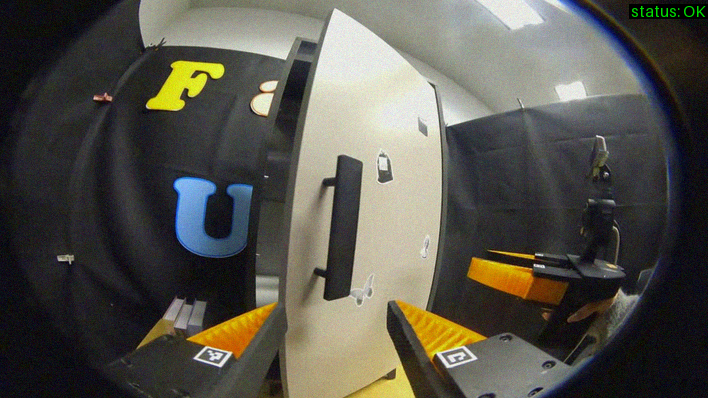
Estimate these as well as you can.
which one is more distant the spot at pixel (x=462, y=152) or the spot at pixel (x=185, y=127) The spot at pixel (x=462, y=152)
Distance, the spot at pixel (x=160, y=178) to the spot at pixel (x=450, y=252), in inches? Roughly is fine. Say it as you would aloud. Fifty-five inches
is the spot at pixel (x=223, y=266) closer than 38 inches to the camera Yes
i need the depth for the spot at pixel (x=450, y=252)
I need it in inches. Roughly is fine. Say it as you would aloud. Forty-three inches
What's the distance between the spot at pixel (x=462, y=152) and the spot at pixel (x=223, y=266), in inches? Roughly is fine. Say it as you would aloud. Fifty-five inches
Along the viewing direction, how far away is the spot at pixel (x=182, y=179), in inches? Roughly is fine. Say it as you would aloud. Twenty-four inches
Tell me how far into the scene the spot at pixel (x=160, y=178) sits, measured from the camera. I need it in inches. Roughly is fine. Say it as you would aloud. Twenty-two inches
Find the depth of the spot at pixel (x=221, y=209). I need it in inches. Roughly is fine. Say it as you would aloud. Twenty-seven inches
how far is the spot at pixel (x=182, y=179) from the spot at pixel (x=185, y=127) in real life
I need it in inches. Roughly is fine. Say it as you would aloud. Nine inches
